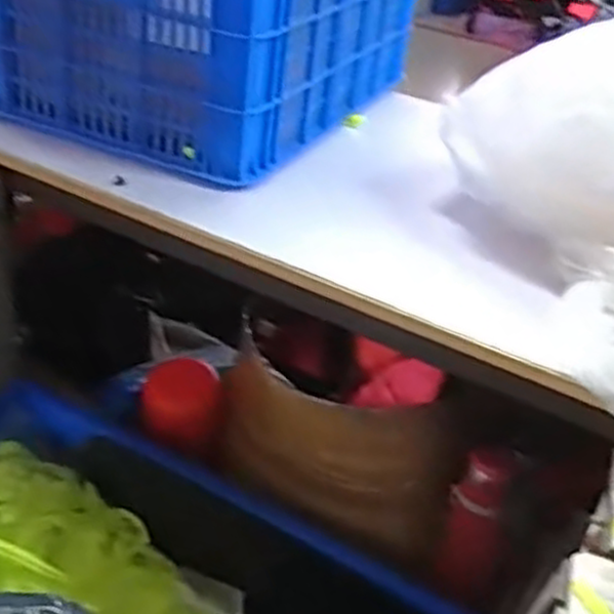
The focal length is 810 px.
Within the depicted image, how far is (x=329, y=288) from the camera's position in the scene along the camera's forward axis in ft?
2.550

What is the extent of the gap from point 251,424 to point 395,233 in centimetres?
31.3

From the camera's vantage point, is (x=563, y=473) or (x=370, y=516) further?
(x=563, y=473)

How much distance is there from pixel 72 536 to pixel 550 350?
64.0cm

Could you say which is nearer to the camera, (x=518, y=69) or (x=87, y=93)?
(x=518, y=69)

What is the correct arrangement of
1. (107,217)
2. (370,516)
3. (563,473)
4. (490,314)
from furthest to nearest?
1. (563,473)
2. (370,516)
3. (107,217)
4. (490,314)

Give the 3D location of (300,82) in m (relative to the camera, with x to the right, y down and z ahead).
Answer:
(-0.007, -0.265, 0.949)

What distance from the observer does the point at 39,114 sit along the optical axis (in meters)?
1.011

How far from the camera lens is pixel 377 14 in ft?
3.636

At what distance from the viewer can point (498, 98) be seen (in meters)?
0.864

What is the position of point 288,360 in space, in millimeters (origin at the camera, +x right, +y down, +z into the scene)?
(-24, 69, 1066)

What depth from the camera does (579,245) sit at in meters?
0.788

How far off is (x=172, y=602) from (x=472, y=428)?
426 mm

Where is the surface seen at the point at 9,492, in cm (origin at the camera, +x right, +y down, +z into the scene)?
(-37.1, 23.1, 104.2)

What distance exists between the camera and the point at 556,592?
614 mm

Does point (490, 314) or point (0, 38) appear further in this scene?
point (0, 38)

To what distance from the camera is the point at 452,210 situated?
950 mm

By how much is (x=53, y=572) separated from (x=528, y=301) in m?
0.653

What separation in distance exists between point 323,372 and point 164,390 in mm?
219

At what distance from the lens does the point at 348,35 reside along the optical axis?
1030 mm

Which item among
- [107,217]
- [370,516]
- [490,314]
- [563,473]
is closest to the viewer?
[490,314]

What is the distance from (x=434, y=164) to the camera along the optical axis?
40.90 inches

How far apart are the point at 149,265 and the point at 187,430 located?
0.786ft
